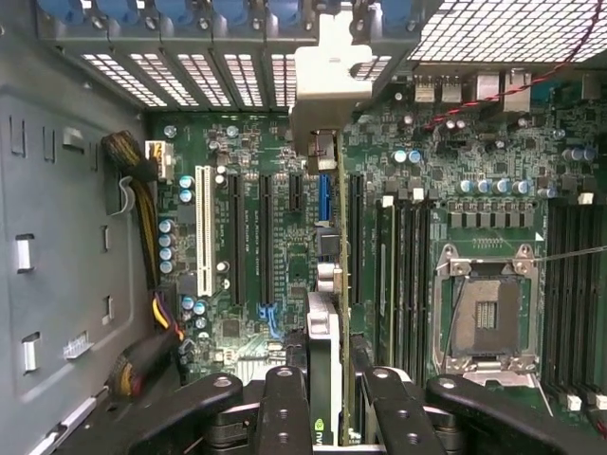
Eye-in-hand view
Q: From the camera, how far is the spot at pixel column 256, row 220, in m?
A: about 0.257 metres
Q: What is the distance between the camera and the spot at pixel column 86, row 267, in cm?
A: about 18.0 centimetres
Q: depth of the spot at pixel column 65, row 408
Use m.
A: about 0.160 metres
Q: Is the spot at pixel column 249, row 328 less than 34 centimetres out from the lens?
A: yes
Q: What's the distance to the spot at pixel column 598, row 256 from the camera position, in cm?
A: about 26.6 centimetres
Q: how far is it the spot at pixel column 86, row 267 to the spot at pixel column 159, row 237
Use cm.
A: about 7.3 centimetres
